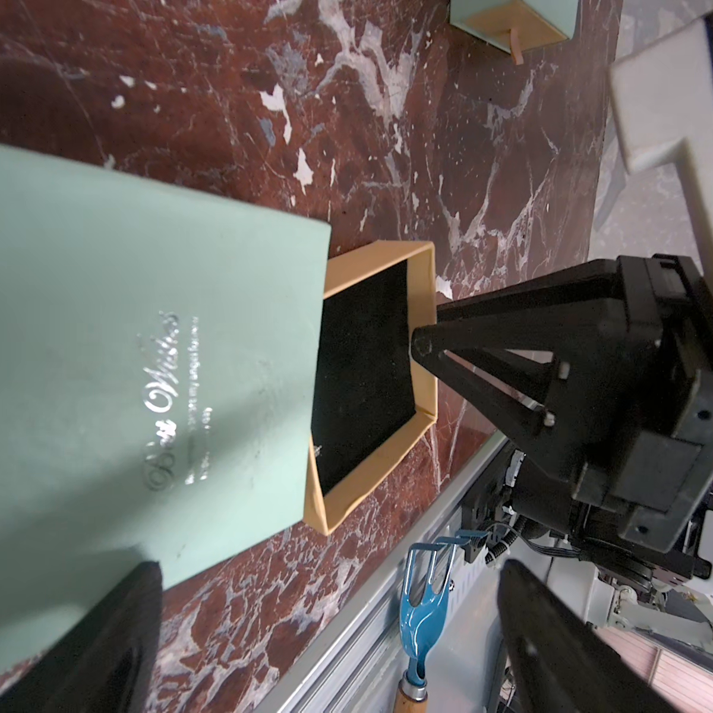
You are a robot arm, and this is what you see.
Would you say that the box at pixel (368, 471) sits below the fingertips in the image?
no

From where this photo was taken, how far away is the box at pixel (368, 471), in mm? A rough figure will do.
approx. 183 mm

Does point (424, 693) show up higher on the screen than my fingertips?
no

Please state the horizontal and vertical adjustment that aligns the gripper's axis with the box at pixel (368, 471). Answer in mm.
18 mm to the right, then 39 mm down

